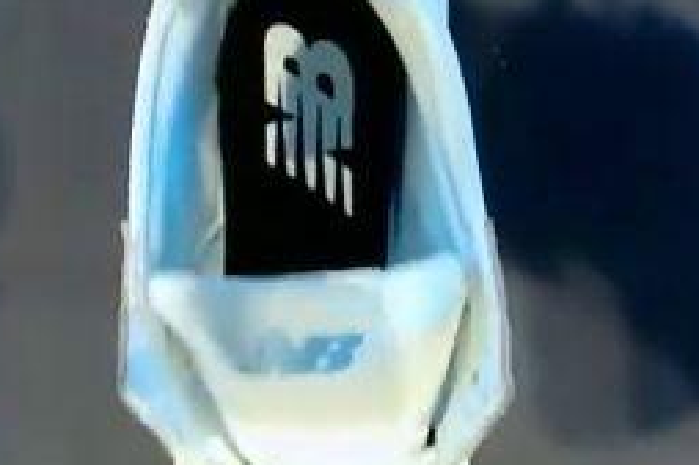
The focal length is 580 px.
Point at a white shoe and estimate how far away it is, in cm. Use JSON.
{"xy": [320, 392], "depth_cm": 13.5}
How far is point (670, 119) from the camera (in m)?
0.20
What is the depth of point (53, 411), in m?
0.27
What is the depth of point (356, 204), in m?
0.18
